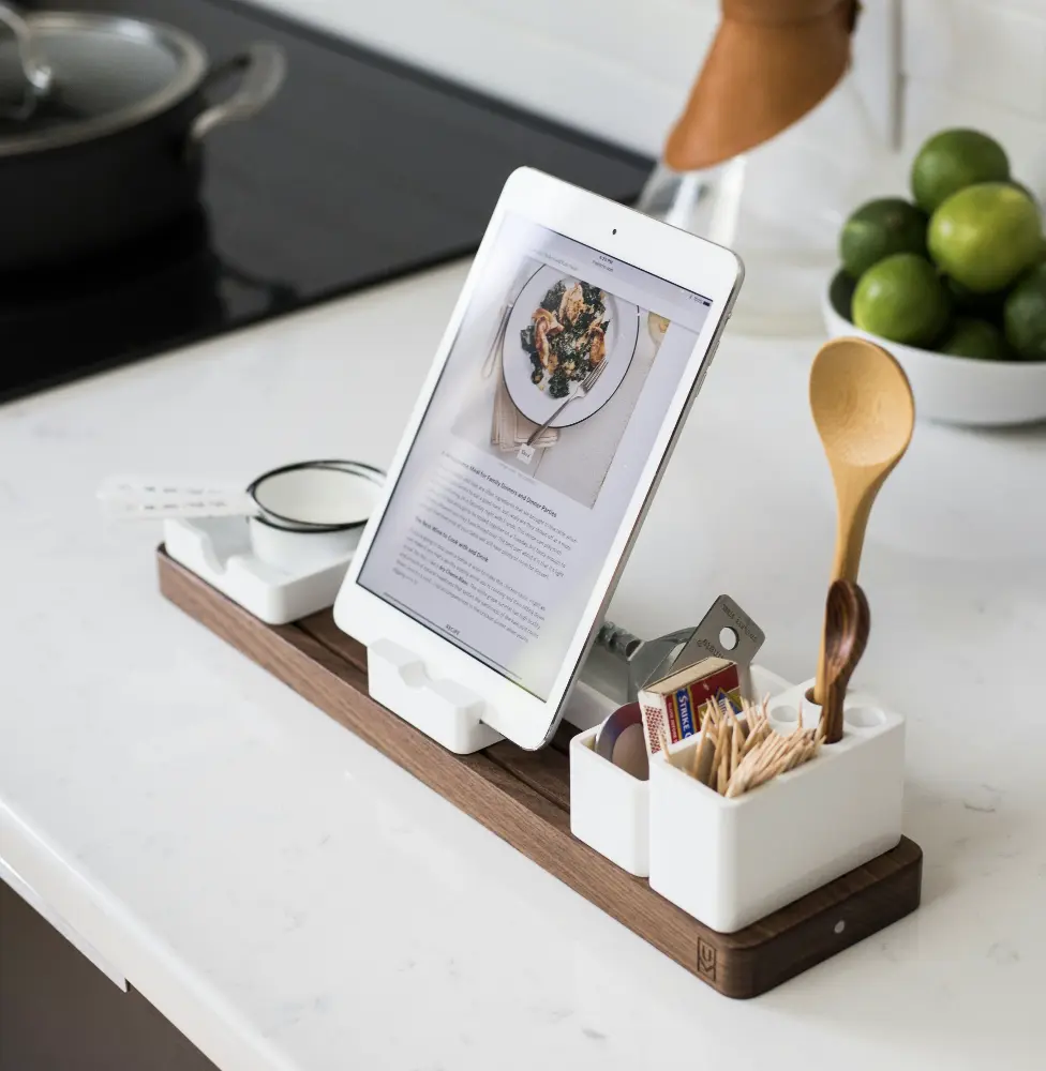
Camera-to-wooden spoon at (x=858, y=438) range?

Approx. 1005 mm.

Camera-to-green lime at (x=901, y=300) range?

Approx. 1323 mm.

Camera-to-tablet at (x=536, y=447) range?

Approx. 1057 mm.

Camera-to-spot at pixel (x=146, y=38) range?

Approx. 1642 mm.

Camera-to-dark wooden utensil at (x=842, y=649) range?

Approx. 968 mm.

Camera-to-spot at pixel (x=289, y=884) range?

Approx. 1021 mm.

